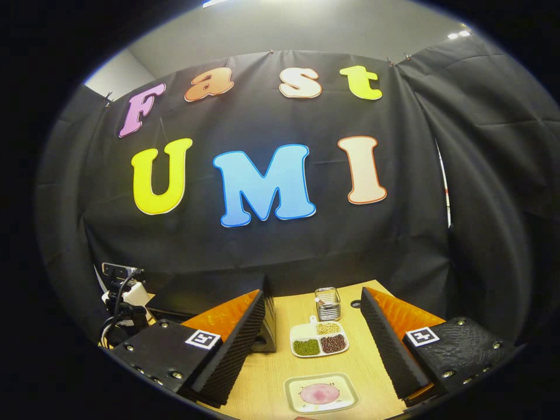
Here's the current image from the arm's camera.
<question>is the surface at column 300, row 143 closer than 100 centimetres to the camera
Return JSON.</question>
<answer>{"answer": true}</answer>
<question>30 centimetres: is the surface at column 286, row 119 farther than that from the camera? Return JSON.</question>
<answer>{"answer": true}</answer>
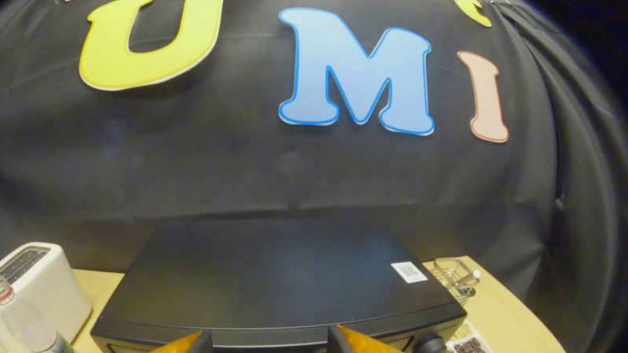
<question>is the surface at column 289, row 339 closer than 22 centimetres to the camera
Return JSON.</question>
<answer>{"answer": true}</answer>
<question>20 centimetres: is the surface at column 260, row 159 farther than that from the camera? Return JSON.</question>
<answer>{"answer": true}</answer>
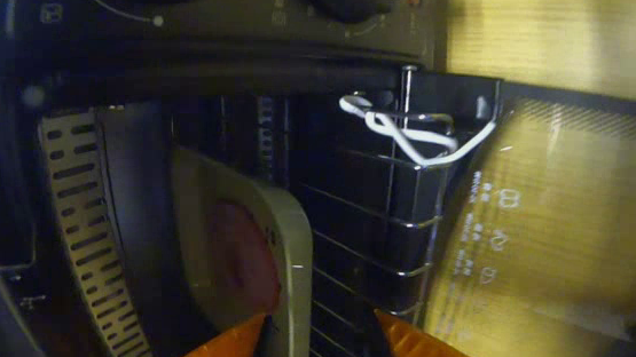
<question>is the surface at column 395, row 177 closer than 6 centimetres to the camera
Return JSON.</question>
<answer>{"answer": false}</answer>
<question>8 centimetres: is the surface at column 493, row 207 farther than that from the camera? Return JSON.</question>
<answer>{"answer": true}</answer>
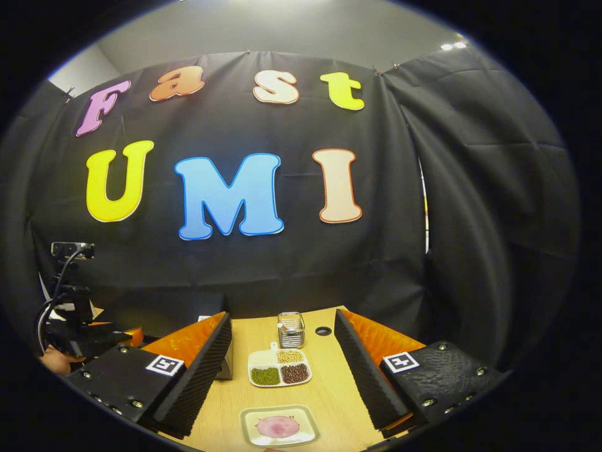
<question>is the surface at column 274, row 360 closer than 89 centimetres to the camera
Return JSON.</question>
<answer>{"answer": true}</answer>
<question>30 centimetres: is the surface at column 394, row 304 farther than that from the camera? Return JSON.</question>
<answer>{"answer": true}</answer>
